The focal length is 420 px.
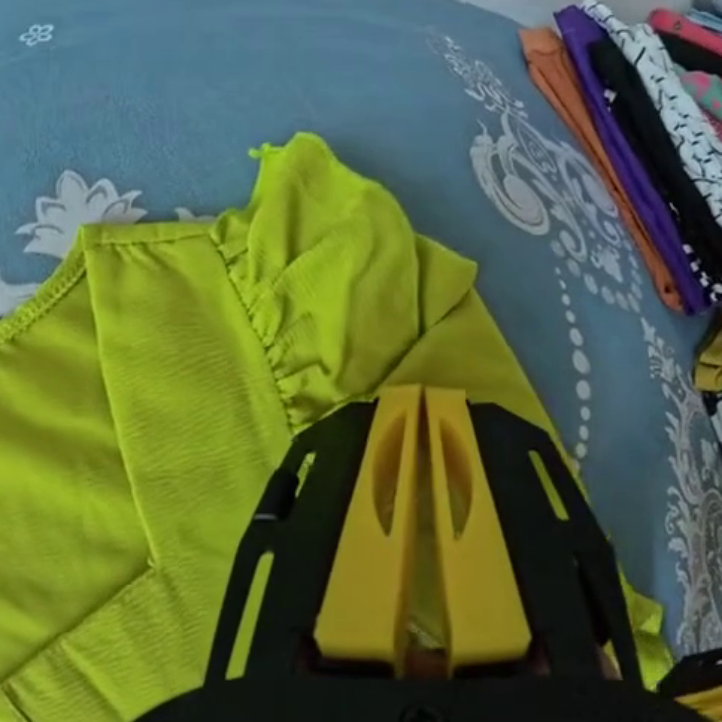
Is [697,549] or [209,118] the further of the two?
[697,549]

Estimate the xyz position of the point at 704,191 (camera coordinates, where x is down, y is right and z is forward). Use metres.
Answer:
(-0.214, 0.389, 0.362)

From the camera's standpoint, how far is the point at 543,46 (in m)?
0.485

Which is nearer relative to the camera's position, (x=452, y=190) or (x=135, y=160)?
(x=135, y=160)

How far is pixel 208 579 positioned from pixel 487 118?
47.2 centimetres

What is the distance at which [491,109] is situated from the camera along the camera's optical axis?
1.353ft

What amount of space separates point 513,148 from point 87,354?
430 mm

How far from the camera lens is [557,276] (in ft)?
1.165

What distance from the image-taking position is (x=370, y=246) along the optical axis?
20.0 cm

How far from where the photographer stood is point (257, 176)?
0.811 ft

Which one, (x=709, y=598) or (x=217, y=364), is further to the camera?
(x=709, y=598)

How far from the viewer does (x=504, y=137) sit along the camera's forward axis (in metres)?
0.402

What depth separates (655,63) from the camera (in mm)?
368

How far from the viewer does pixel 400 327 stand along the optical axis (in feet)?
0.731

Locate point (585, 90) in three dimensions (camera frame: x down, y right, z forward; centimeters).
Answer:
(-36.3, 27.4, 43.3)

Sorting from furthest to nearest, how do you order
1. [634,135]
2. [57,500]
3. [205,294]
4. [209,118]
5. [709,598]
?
[634,135], [709,598], [209,118], [205,294], [57,500]

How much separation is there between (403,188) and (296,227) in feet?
0.423

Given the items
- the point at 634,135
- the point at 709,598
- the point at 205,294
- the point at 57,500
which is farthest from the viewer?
the point at 634,135

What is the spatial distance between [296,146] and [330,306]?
0.097 metres

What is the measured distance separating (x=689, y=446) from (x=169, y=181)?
542 millimetres

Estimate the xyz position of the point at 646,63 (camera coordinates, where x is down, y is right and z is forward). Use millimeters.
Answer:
(-382, 328, 364)

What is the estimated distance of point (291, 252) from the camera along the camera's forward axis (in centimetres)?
20.6

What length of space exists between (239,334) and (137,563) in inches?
4.47
